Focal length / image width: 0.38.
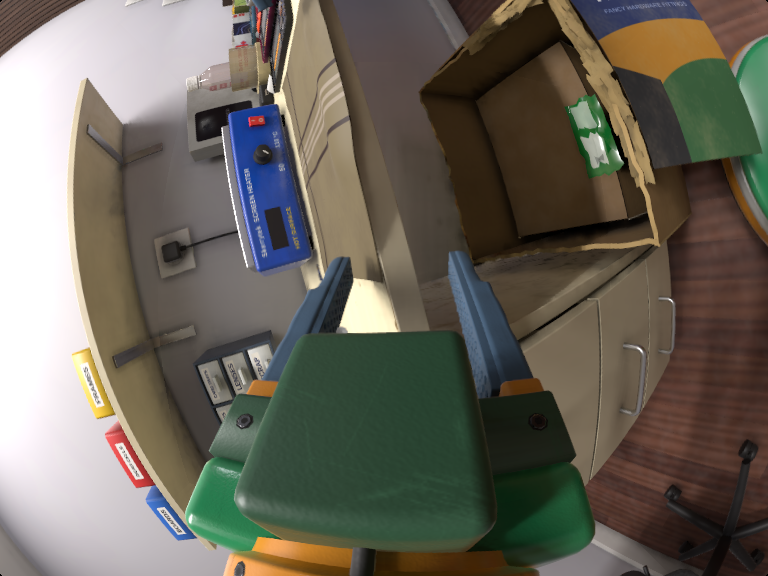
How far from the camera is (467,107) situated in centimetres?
54.6

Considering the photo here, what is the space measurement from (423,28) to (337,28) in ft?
2.92

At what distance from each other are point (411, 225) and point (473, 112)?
310mm

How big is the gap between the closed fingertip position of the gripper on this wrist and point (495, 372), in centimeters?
9.9

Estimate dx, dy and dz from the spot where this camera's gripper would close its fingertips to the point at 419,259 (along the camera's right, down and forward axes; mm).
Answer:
(74, -54, 503)

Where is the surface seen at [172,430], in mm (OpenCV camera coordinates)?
(-408, 275, 403)

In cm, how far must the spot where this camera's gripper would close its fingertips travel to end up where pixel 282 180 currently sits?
23.2

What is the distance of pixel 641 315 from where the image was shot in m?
0.32

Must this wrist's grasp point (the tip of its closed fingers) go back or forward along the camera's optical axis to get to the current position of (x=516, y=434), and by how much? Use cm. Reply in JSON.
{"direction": "back", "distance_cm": 11.8}

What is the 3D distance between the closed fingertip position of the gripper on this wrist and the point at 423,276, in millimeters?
514

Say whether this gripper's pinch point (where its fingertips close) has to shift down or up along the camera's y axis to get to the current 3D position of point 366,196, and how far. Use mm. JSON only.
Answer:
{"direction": "up", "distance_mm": 39}

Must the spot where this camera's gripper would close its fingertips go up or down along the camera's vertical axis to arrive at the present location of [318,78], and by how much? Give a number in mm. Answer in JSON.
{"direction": "up", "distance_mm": 128}

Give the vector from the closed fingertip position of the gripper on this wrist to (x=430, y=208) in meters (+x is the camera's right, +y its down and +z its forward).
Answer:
(0.105, -0.182, 0.515)

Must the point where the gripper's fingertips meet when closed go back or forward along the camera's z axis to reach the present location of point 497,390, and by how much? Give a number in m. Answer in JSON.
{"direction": "back", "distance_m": 0.093}

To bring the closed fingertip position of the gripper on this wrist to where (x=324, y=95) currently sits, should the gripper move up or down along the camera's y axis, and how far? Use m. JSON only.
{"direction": "up", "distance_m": 0.111}

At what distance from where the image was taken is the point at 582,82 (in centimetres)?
31.3

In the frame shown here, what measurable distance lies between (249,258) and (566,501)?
0.36 m

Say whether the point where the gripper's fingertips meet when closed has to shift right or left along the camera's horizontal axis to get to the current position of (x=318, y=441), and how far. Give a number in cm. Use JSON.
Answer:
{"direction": "left", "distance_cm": 1.8}

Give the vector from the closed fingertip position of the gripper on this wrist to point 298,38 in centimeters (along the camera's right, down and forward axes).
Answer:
(-8.6, -21.0, 1.3)

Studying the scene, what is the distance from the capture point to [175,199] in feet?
1.54
